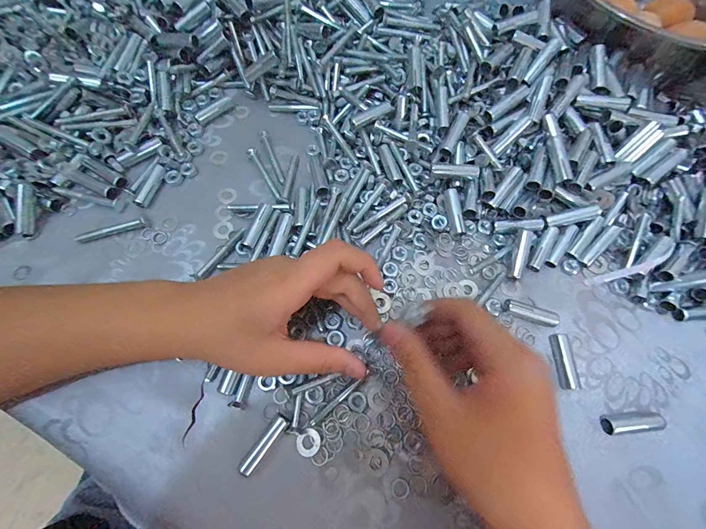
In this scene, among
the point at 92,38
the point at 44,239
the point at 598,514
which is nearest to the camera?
the point at 598,514

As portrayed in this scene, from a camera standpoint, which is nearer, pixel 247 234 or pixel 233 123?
pixel 247 234

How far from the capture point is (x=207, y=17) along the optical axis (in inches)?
11.91

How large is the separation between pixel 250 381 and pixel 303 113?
0.24m

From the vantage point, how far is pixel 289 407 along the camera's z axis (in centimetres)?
22.0

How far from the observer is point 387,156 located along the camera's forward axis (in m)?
0.28

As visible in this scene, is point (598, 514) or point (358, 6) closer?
point (598, 514)

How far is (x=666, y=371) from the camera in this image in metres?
0.25

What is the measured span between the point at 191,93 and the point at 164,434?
0.976 feet

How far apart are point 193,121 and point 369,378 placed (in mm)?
279

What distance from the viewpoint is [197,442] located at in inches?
8.37

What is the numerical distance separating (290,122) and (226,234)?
13.2cm

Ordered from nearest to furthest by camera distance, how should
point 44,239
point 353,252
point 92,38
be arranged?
point 353,252, point 44,239, point 92,38

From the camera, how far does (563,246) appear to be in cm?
26.8

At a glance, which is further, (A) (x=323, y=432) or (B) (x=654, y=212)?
(B) (x=654, y=212)

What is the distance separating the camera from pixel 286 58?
303mm

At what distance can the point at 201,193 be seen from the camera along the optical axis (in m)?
0.28

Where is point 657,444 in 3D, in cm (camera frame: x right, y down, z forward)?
(21.0, 12.4, 22.4)

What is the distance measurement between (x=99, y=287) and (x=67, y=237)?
0.09 m

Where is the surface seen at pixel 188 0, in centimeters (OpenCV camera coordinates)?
(-15.2, -24.3, 29.9)

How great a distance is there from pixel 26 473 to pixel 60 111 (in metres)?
0.47

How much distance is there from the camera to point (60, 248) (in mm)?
256

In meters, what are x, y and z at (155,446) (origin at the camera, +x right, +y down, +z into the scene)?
(-0.129, 0.119, 0.211)
